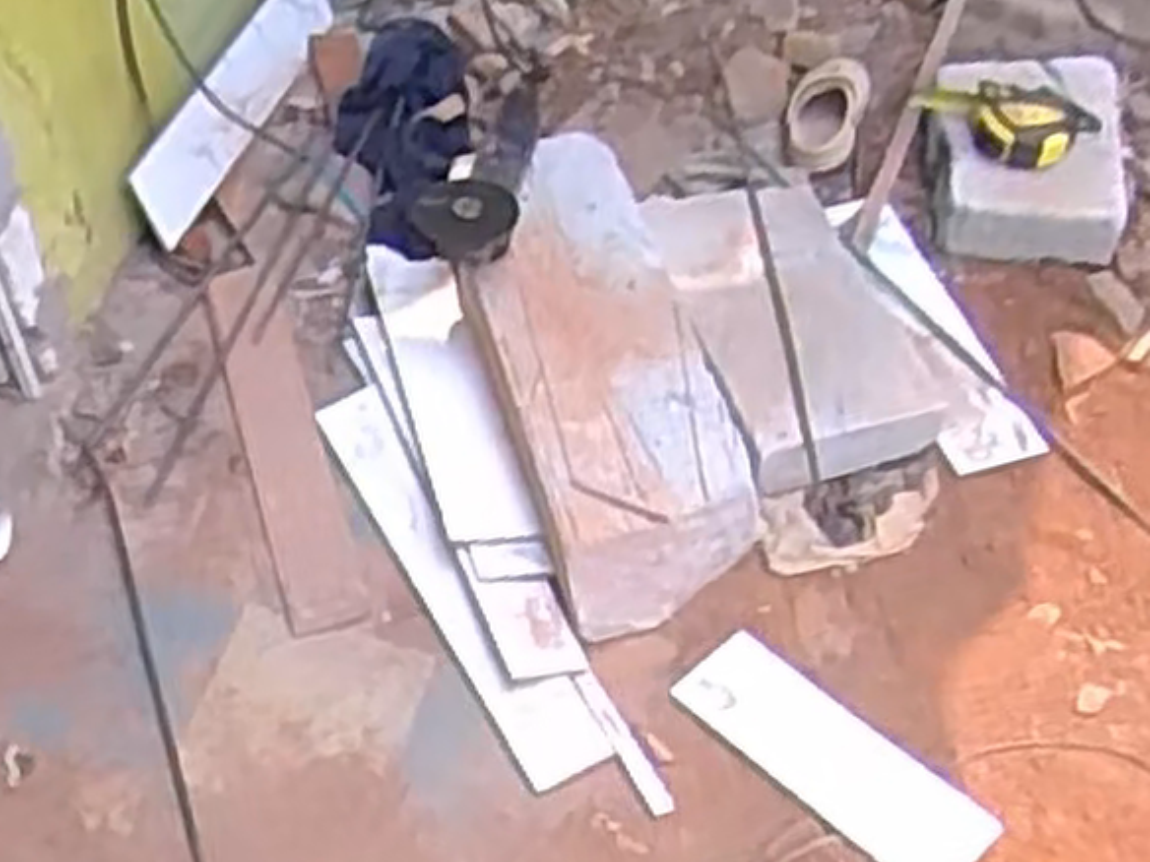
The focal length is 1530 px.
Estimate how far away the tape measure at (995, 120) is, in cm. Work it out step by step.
Endpoints: (911, 98), (1098, 119)
Physical size ≈ 20.5 cm
Apparent size = √((1098 - 911)² + (119 - 98)²) = 188 px
Distance = focal length × physical size / apparent size = 1530 × 20.5 / 188 = 166.8 cm
